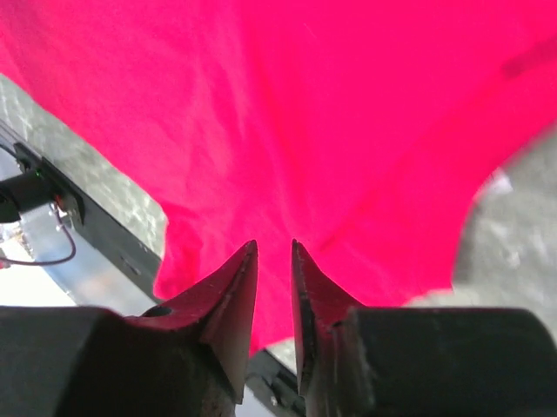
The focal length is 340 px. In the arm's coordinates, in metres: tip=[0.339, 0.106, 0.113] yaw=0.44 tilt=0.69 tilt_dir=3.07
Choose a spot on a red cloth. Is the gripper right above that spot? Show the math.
Red cloth: pixel (341, 126)
Where the gripper would land: (368, 170)
Error right in the picture ≈ -0.021 m
Error up in the picture ≈ 0.024 m
Picture right, in the arm's axes = (cos(yaw), sin(yaw)) = (cos(0.44), sin(0.44)) = (0.905, 0.426)
Picture up, in the arm's axes = (-sin(yaw), cos(yaw)) = (-0.426, 0.905)
Move = error right × picture right + error up × picture up = -0.021 × (0.905, 0.426) + 0.024 × (-0.426, 0.905) = (-0.029, 0.013) m
Target = tip + move = (0.339, 0.106) + (-0.029, 0.013) = (0.310, 0.119) m
Length of the move = √((-0.029)² + 0.013²) = 0.032 m
Lined up (within 0.02 m)? 0.032 ≥ 0.02, so no
